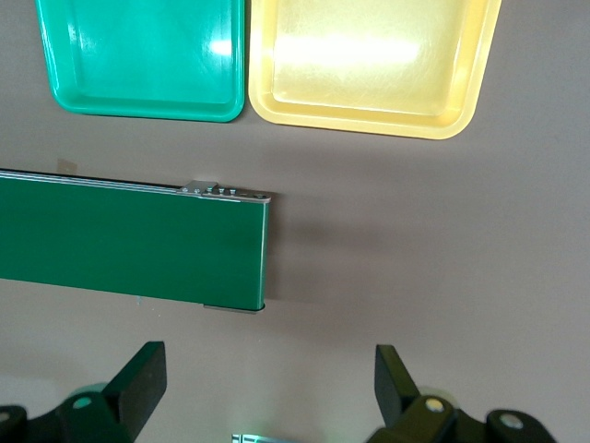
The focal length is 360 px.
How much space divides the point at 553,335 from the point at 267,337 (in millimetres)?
429

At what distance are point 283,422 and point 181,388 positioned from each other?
192 mm

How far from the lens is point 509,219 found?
471mm

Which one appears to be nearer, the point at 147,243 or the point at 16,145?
the point at 147,243

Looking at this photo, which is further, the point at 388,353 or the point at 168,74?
the point at 168,74

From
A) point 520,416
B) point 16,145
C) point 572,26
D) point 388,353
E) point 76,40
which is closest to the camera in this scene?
point 520,416

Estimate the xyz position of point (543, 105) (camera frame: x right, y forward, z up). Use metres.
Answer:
(0.294, 0.422, 0.140)

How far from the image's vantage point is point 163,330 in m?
0.591

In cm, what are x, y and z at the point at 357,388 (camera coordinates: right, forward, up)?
(9.9, 58.9, -27.3)

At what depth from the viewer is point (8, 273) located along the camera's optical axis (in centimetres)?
49.4

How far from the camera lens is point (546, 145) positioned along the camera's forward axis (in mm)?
436

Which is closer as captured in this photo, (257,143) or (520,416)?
(520,416)

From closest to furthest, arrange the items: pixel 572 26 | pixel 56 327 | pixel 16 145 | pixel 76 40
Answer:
1. pixel 572 26
2. pixel 76 40
3. pixel 16 145
4. pixel 56 327

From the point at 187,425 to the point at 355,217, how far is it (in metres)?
0.507

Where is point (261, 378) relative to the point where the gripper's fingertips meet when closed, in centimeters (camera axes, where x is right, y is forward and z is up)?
(-5.0, 43.9, -20.4)

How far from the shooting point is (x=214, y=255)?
1.491 ft

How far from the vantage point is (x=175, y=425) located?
26.08 inches

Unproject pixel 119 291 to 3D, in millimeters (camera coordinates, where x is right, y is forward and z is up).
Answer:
(-243, 484, -93)

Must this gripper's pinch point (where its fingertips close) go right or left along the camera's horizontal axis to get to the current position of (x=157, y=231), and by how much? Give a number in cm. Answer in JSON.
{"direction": "left", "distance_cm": 16.7}

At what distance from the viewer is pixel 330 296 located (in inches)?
21.13

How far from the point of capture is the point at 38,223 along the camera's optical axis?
1.525 ft

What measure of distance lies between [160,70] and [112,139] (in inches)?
4.75

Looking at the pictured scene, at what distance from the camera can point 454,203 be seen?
0.471 metres

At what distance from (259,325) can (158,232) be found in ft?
0.733

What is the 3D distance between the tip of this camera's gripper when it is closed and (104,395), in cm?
7.2

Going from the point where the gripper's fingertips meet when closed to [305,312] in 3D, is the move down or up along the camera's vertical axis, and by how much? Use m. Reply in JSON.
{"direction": "down", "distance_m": 0.078}

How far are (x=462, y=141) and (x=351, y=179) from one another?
0.145 m
